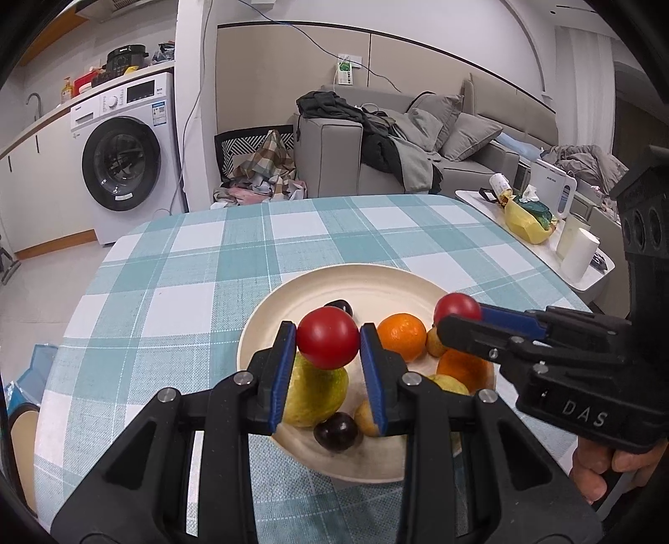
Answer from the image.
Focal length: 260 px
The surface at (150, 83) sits 72.3cm from the camera.
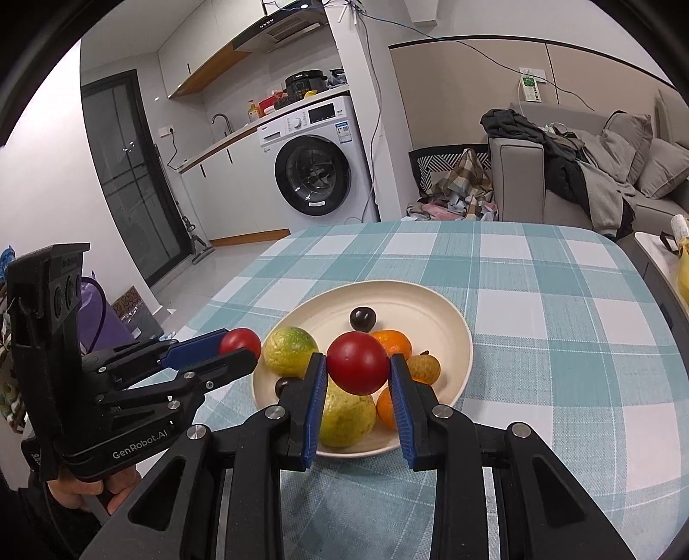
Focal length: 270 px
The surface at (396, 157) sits 126.5cm from the camera.
